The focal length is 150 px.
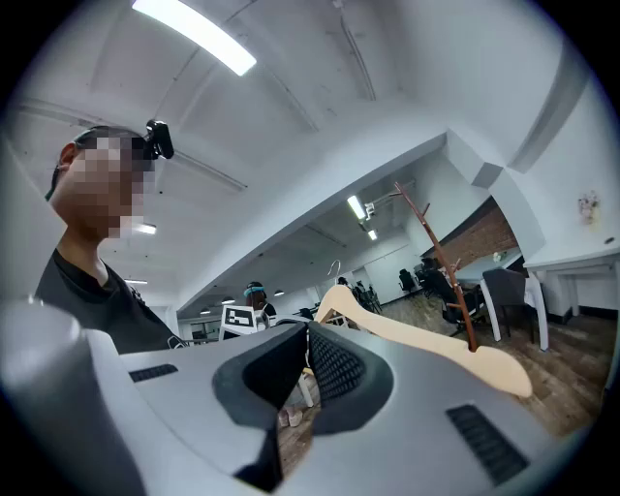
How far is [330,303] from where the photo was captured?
0.844 ft

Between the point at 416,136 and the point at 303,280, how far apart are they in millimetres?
5040

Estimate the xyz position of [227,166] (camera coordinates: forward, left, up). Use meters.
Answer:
(1.939, 1.301, 1.280)

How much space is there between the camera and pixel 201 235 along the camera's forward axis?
2.99m

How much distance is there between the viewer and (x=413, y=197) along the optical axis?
3.18 meters

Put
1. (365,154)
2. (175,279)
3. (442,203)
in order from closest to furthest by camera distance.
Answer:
(365,154), (442,203), (175,279)

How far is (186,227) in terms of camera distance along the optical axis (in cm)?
262.6

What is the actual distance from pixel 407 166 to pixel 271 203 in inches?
113.60

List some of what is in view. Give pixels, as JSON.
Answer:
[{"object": "hanger", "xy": [426, 344]}]

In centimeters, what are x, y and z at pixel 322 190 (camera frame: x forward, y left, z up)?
(155.9, -12.9, 63.9)

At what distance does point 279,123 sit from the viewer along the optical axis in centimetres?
163.9

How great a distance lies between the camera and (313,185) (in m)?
1.64

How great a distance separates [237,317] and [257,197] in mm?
2252

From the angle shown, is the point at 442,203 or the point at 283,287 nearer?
the point at 442,203

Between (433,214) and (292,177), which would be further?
(433,214)

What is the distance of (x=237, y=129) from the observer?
1.52 metres

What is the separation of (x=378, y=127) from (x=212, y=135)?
2.08 m

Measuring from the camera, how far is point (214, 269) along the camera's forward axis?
253.9 cm
